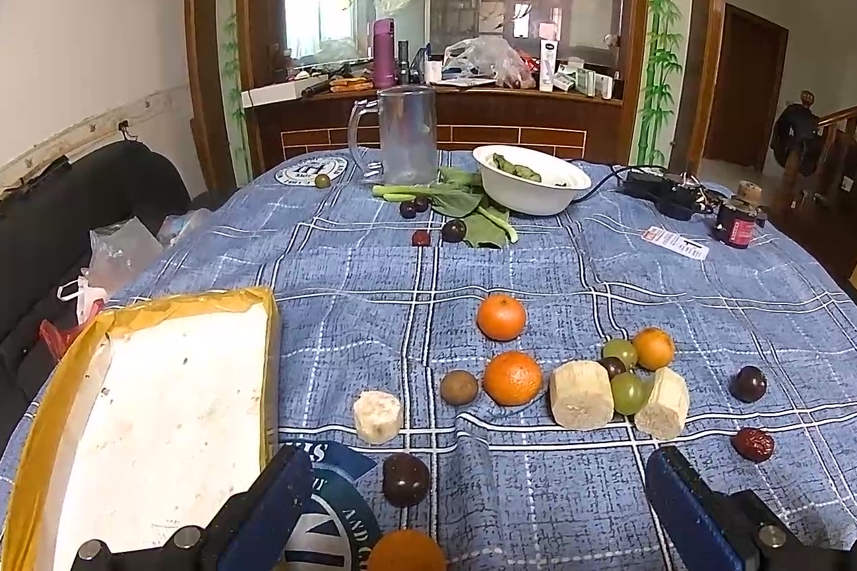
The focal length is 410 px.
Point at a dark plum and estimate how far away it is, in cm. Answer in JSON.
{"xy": [406, 479], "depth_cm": 19.6}
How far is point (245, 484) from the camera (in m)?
0.196
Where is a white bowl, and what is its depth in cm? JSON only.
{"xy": [532, 188], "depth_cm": 43.1}
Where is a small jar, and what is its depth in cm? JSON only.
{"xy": [736, 224], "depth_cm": 45.4}
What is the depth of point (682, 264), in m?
0.405
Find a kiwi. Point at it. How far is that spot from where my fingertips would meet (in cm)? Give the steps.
Where the fingertips would meet: at (478, 437), depth ≈ 13.1 cm
Kiwi: at (459, 387), depth ≈ 24.1 cm
Ahead = object depth - fingertip depth = 24.1 - 13.1 = 11.0 cm
Right of the fingertips ≈ -1.2 cm
Down from the fingertips ≈ -0.2 cm
Straight-line distance = √(ahead² + right² + down²) = √(11.0² + (-1.2)² + (-0.2)²) = 11.1 cm
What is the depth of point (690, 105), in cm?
104.3
